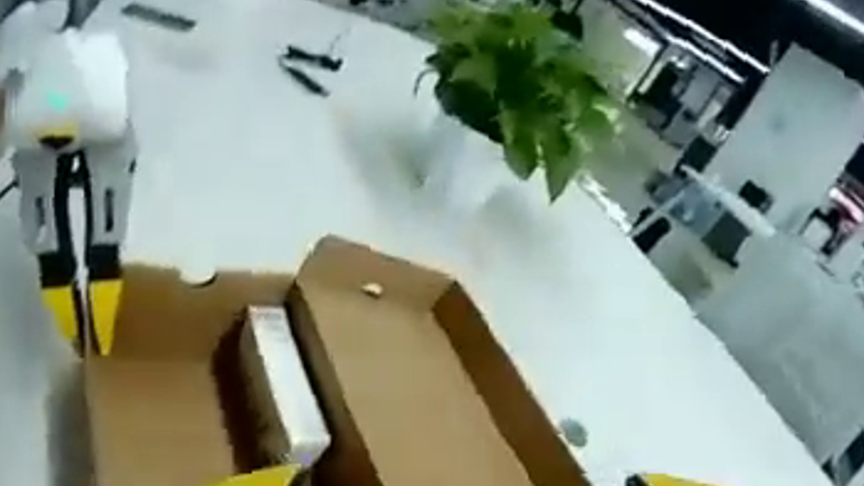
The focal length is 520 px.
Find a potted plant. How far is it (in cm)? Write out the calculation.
Position in the image: (517, 87)
Edge pixels: (440, 108), (610, 92)
Apparent size = sqrt((610 - 440)^2 + (108 - 92)^2) = 171 px
True size: about 25.4 cm
Depth = focal length * true size / apparent size = 520 * 25.4 / 171 = 77.2 cm
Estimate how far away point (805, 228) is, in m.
4.657
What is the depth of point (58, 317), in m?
0.242
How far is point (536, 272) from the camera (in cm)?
80.3
